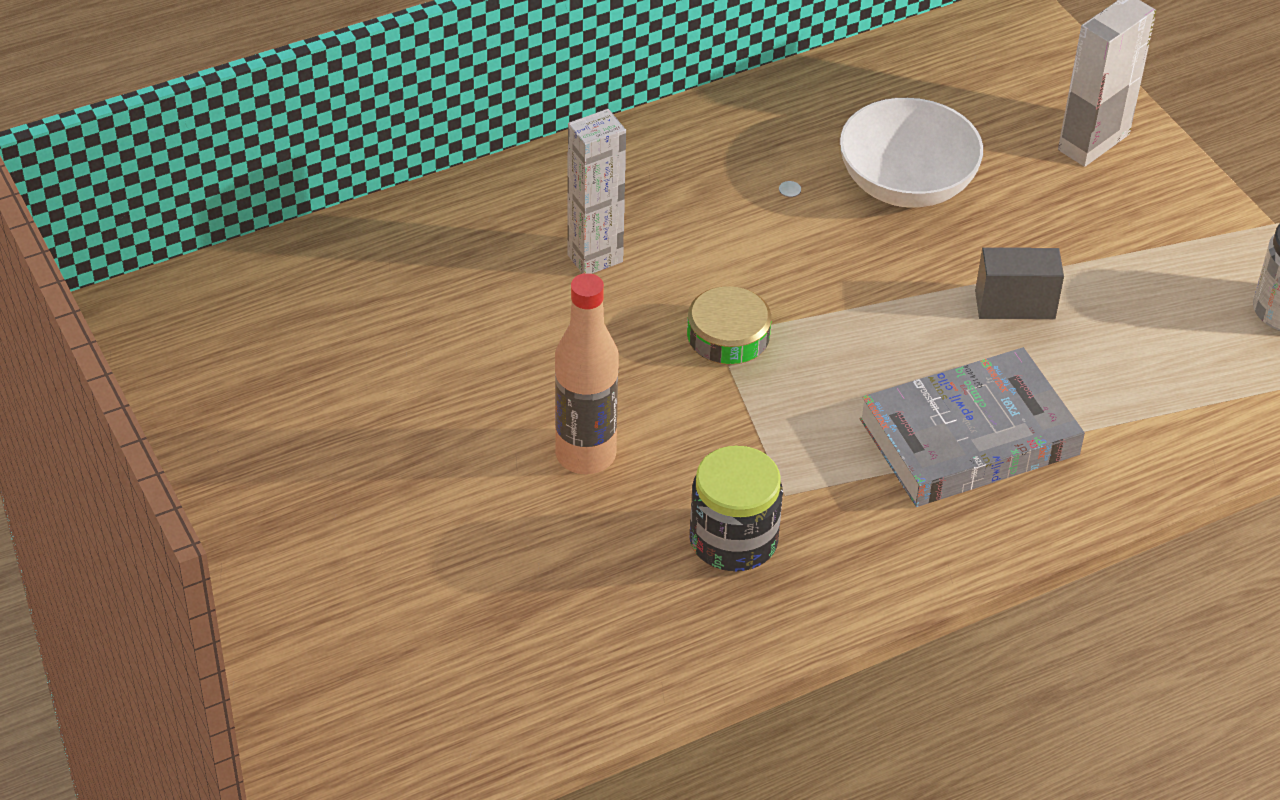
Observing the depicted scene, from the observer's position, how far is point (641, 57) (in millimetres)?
2822

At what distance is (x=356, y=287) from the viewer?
8.762ft

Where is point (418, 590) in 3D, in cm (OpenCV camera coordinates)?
(-20.7, 17.8, 240.3)

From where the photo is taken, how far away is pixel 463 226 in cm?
273.6

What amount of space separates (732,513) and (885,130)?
0.636m

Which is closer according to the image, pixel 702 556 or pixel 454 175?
pixel 702 556

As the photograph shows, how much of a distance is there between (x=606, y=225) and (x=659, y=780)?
3.312 ft

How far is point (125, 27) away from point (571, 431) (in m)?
2.215

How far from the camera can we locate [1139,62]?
2.771 m

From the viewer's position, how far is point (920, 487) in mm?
2463

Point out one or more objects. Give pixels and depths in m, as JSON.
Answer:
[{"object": "bottle", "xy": [586, 383], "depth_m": 2.409}, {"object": "box", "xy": [1106, 79], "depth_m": 2.735}]

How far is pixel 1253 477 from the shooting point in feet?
8.269

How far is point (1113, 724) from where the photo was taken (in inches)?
136.58

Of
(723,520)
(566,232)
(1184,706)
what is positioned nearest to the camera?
(723,520)

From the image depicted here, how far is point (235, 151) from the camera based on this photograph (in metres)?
2.634

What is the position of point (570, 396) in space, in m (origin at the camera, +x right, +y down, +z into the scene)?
(-0.066, -0.003, 2.427)

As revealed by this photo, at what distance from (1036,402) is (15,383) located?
3.217ft

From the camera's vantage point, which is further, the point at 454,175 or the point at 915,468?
the point at 454,175
